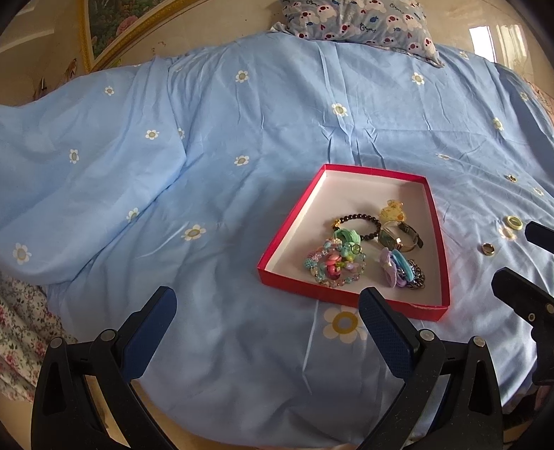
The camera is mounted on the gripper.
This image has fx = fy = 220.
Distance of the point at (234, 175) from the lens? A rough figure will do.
0.58m
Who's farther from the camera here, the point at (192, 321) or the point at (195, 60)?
The point at (195, 60)
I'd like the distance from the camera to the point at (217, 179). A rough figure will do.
0.58m
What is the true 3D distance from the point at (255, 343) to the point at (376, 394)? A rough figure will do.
0.14m
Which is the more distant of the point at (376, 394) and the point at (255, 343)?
The point at (255, 343)
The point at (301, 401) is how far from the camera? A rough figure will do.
0.15m
